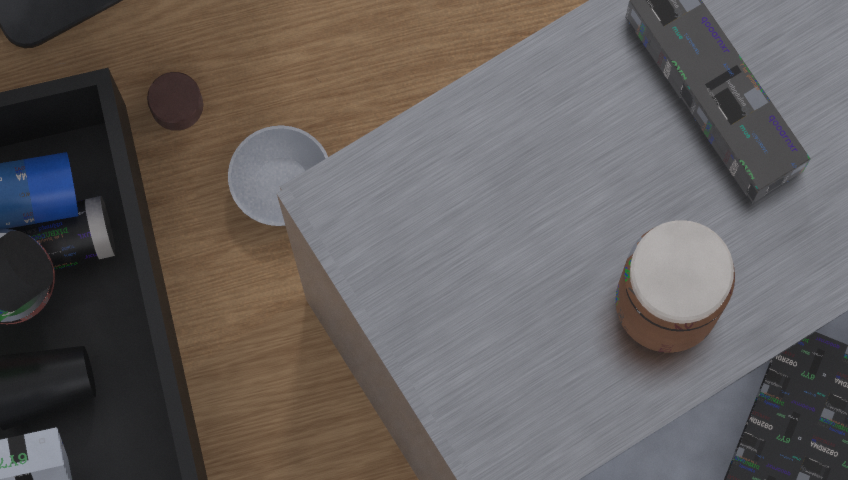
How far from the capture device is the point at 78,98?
2.12 metres

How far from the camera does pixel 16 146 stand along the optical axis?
7.227 feet

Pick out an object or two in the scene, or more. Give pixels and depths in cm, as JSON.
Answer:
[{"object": "cylinder", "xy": [175, 101], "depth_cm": 218.5}, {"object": "jar", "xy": [674, 286], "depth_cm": 163.8}]

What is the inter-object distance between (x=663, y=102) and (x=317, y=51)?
20.80 inches

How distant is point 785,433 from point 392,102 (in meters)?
0.57

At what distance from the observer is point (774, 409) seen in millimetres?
1837

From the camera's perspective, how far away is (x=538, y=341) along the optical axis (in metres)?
1.75

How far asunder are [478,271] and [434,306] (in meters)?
0.04

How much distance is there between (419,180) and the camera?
1778mm

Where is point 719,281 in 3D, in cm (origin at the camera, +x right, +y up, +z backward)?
(21.1, -3.0, -163.9)

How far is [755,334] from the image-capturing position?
1.75 meters

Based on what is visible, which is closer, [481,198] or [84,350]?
[481,198]

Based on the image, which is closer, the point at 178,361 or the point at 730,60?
the point at 730,60

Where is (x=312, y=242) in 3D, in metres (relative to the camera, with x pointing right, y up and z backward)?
(-0.086, -0.002, -1.767)

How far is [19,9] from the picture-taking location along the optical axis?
222.7 cm

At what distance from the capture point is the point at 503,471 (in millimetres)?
1725

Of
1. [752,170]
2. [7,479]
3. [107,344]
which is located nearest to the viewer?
[752,170]

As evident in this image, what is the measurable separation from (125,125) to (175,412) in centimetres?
29.2
